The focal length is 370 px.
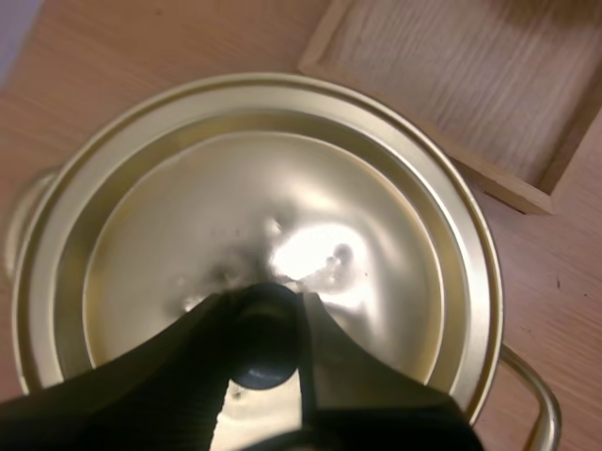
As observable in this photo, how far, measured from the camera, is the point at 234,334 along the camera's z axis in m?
0.12

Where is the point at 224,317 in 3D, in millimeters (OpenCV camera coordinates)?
(-26, 29, 115)

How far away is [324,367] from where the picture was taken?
69mm

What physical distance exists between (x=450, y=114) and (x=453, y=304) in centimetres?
11.6

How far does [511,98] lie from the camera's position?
208mm

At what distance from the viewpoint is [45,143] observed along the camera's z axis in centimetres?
20.8

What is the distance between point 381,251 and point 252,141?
0.07m

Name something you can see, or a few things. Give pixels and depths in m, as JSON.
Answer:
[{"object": "shiny lid", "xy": [283, 188], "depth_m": 0.146}]

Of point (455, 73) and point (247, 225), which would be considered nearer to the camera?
point (247, 225)

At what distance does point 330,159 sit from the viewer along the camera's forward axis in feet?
0.47

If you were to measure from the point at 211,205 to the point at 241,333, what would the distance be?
55mm

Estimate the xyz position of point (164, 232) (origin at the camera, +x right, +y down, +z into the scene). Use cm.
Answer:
(-5.7, 0.3, 14.6)

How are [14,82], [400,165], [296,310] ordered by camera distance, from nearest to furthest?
[296,310] < [400,165] < [14,82]

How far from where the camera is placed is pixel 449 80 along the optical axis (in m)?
0.21

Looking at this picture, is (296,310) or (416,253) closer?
(296,310)

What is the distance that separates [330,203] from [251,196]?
32 millimetres

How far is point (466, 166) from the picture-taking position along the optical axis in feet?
0.65

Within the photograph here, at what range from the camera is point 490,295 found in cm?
14.0
